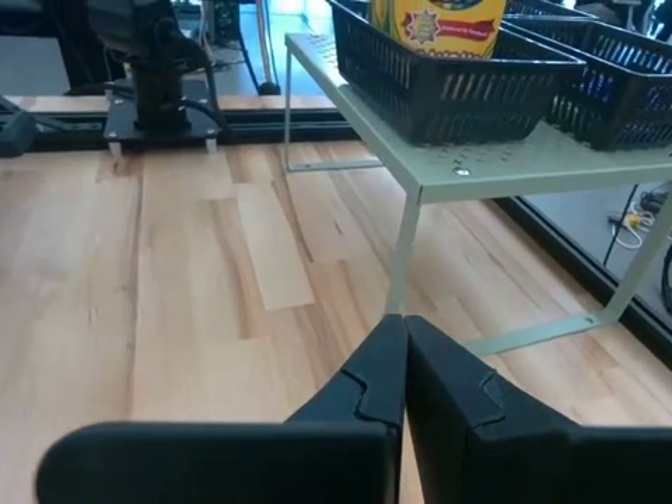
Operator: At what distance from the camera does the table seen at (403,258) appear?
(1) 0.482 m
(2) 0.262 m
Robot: (2) 0.262 m
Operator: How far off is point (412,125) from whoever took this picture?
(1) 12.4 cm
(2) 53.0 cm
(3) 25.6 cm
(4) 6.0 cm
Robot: (3) 25.6 cm
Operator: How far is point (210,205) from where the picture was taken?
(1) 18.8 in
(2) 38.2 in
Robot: (1) 18.8 in
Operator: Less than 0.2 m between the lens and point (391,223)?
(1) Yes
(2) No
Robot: (2) No
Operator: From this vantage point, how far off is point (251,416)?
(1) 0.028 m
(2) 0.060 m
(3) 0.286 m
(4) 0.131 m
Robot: (3) 0.286 m
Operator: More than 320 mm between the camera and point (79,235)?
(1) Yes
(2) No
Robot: (1) Yes
